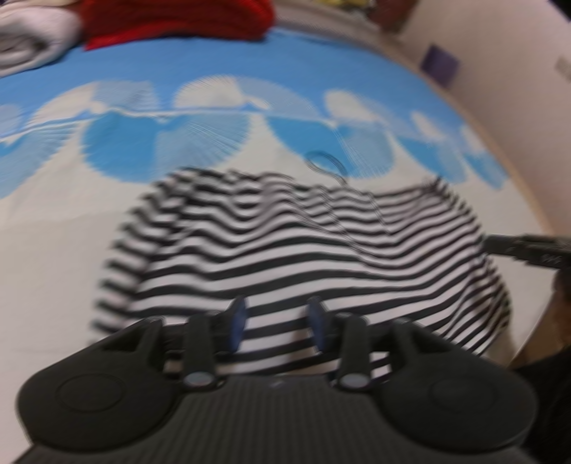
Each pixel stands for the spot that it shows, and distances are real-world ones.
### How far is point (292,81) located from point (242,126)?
0.242 m.

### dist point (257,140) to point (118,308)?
0.278 m.

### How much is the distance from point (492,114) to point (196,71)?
1.400 m.

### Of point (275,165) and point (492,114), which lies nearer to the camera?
Point (275,165).

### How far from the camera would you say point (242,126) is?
0.362 m.

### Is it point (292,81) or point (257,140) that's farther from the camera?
Point (292,81).

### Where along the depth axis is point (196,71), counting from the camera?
0.435 m.

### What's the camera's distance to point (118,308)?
0.182 m.

